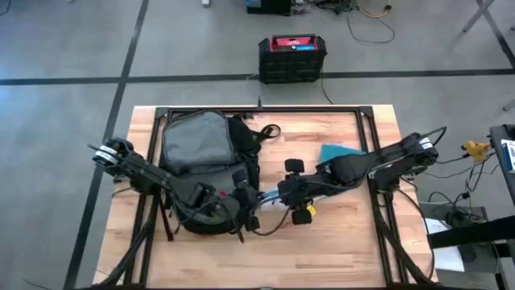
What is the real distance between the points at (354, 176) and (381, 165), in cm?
7.6
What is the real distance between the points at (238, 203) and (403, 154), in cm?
44.8
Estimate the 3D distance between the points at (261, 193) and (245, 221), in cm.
9.7
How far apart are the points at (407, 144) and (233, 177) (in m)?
0.496
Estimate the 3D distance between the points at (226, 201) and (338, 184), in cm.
28.3
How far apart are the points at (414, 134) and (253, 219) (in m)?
0.495
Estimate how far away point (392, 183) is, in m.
0.876
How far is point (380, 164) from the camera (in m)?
0.603
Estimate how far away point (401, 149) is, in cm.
61.5
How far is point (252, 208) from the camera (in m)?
0.772
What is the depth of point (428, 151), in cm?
65.9
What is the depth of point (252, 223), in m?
0.747
